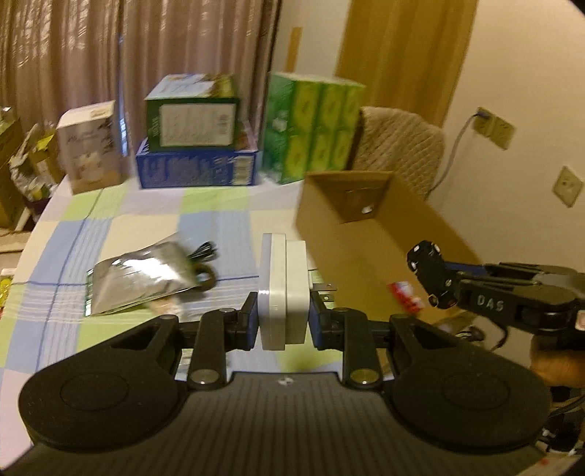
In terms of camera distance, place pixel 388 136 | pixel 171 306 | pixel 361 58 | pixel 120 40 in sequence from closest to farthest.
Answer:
1. pixel 171 306
2. pixel 361 58
3. pixel 388 136
4. pixel 120 40

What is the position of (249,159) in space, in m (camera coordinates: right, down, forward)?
(-0.080, -0.163, 0.597)

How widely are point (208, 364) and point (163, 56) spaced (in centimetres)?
156.6

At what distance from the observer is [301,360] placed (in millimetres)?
346

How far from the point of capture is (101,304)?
13.01 inches

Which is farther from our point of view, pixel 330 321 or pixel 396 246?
pixel 396 246

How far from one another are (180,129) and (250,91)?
103.7 centimetres

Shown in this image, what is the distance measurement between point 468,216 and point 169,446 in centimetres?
105.4

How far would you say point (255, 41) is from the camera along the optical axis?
1.178 m

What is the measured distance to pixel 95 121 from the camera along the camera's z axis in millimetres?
441

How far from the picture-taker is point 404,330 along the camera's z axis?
8.2 cm

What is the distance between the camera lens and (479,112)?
0.681m

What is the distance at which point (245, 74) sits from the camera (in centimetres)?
129.2

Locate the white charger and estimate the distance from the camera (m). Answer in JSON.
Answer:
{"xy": [282, 291], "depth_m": 0.130}

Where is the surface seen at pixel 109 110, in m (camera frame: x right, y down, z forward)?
(-0.391, -0.271, 0.469)

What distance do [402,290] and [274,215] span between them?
303mm

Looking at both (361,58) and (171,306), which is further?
(361,58)

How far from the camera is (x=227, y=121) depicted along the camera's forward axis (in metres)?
0.526
